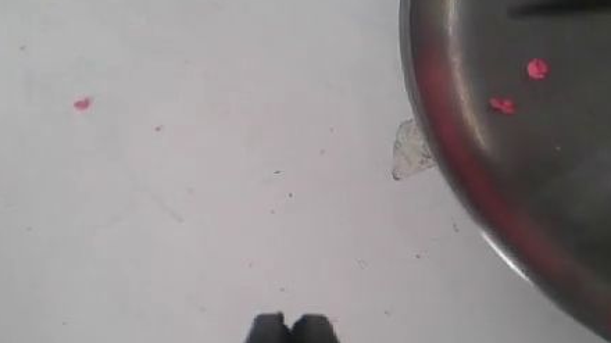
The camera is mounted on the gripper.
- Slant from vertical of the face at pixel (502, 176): 71°
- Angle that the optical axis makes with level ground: 68°
